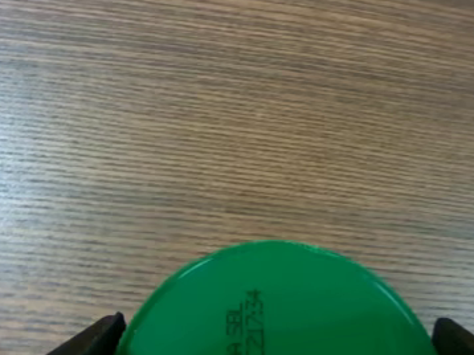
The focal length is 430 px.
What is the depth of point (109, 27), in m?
0.17
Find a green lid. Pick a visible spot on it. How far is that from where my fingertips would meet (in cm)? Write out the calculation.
Where the fingertips would meet: pixel (277, 338), depth ≈ 9.5 cm
Green lid: pixel (274, 335), depth ≈ 7.6 cm
Ahead = object depth - fingertip depth = 7.6 - 9.5 = -1.9 cm
Right of the fingertips ≈ 0.0 cm
Down from the fingertips ≈ -0.7 cm
Distance = sqrt(ahead^2 + right^2 + down^2) = sqrt((-1.9)^2 + 0.0^2 + (-0.7)^2) = 2.0 cm
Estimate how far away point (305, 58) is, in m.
0.18
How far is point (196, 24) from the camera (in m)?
0.18
